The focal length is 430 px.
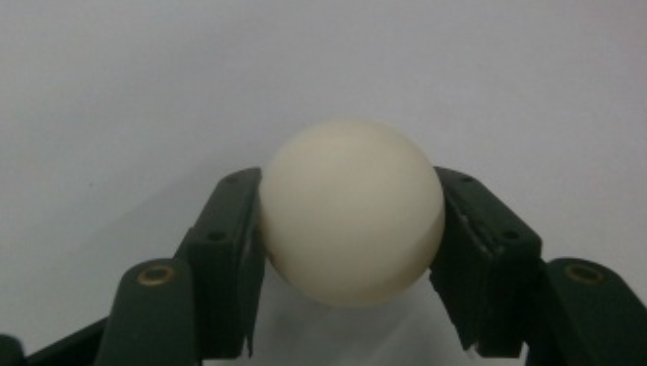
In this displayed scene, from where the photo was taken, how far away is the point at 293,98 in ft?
0.469

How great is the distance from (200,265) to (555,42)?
0.547ft

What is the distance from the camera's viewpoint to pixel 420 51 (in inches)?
6.28

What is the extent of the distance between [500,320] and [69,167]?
4.69 inches

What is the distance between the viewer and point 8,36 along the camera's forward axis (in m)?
0.138

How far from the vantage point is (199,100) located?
13.8 cm

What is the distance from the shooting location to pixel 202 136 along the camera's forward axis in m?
0.132

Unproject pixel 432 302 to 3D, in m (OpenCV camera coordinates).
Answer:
(0.030, 0.033, 0.120)

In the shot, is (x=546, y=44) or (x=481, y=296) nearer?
(x=481, y=296)

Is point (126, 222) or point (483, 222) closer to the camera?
point (483, 222)

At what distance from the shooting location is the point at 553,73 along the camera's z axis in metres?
0.164

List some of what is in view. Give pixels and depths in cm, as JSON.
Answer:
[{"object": "ball", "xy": [353, 212], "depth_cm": 7.0}]

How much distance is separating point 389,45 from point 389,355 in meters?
0.107

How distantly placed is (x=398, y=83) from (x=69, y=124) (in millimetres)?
110

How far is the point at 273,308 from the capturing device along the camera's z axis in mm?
113

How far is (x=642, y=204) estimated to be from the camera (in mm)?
143

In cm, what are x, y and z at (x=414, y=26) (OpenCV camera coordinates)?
(3.5, -6.1, 16.5)

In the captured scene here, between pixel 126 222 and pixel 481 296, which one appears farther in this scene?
pixel 126 222
